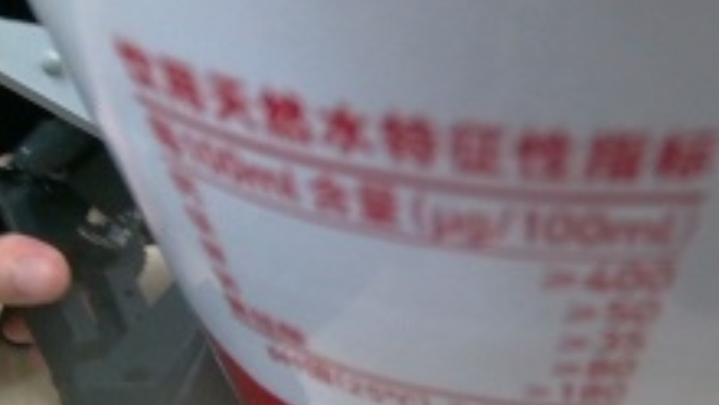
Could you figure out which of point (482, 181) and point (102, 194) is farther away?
point (102, 194)

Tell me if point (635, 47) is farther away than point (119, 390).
no

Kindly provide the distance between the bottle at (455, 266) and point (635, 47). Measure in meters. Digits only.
0.017

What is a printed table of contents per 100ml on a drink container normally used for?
Telling people what the drink contains

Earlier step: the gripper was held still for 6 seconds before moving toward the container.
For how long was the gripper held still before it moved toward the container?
It was held still for 6 seconds.

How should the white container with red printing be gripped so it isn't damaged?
Gently, without squeezing hard

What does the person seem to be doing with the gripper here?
Handling a drink container, probably to pick up or move it

